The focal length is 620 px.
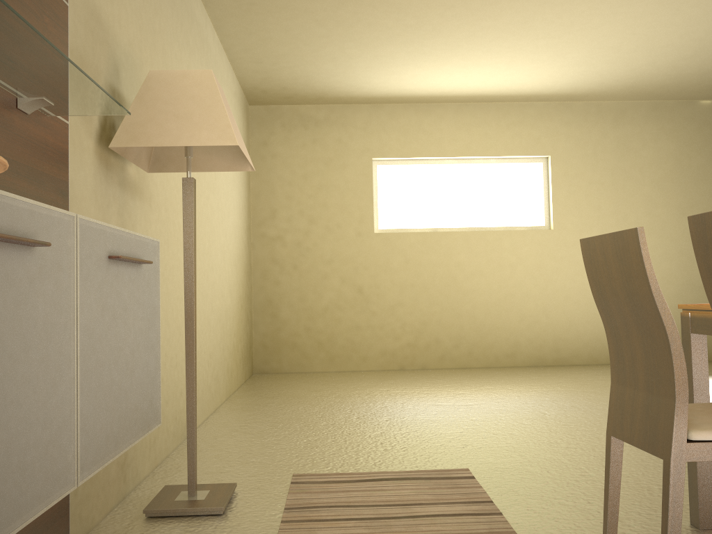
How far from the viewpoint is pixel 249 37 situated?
509 cm

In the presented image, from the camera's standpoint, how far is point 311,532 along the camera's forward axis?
2.21 meters

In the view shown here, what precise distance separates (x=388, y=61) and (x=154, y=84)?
3592 millimetres

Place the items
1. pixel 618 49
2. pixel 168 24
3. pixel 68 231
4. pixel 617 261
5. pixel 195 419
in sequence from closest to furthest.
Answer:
pixel 68 231, pixel 617 261, pixel 195 419, pixel 168 24, pixel 618 49

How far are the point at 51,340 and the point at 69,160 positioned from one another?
1.09 metres

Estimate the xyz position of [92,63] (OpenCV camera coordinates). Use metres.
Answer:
(-1.02, -0.79, 2.39)

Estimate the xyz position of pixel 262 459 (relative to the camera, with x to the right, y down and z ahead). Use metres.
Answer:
(-0.49, 1.01, 3.22)

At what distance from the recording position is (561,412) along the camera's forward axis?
4282mm

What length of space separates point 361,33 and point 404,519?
3.98m

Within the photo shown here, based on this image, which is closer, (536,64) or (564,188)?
(536,64)

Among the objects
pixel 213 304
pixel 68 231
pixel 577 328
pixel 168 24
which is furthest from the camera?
pixel 577 328

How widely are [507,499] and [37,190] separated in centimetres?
208

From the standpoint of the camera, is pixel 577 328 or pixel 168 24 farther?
pixel 577 328

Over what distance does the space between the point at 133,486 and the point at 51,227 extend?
1957 millimetres

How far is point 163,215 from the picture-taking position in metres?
3.34

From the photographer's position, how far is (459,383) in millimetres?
5760

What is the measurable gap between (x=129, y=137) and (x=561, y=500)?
224cm

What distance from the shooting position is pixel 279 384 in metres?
5.94

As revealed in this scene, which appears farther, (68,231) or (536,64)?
(536,64)

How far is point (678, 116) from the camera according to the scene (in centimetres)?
707

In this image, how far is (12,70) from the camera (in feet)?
5.01

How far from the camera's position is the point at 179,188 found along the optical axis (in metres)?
3.69

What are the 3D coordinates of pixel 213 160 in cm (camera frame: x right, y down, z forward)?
(-66, -49, 286)
